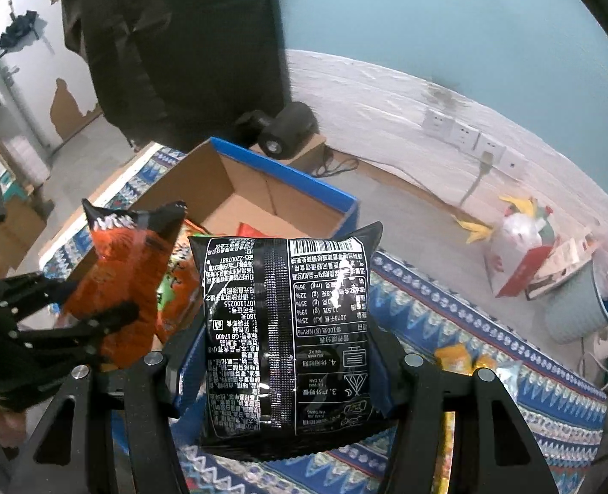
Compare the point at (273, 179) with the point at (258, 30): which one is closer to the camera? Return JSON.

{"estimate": "point at (273, 179)"}

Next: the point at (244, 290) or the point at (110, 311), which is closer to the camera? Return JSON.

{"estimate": "point at (244, 290)"}

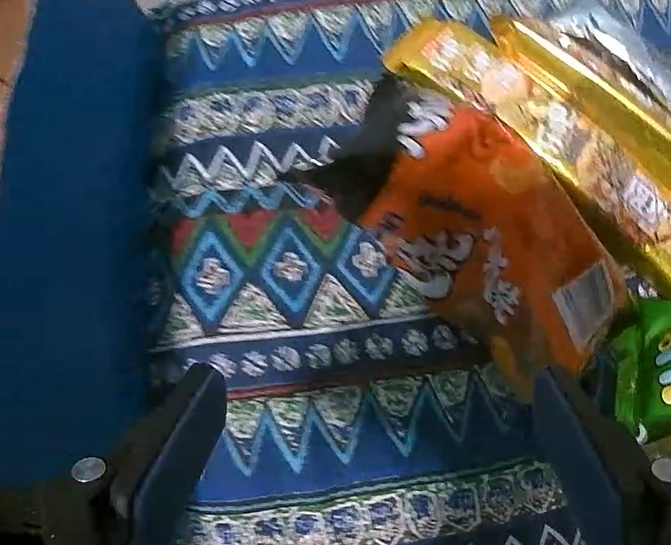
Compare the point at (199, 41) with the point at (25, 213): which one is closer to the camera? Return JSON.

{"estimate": "point at (25, 213)"}

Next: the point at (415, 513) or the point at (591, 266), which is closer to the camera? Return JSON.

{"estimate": "point at (591, 266)"}

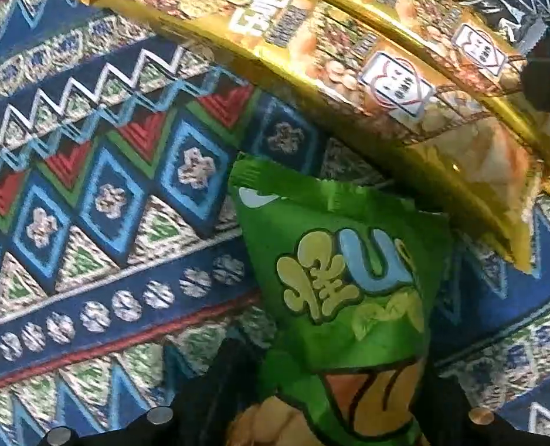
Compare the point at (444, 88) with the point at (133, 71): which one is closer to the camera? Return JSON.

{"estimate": "point at (444, 88)"}

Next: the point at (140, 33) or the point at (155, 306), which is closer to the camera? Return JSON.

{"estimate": "point at (155, 306)"}

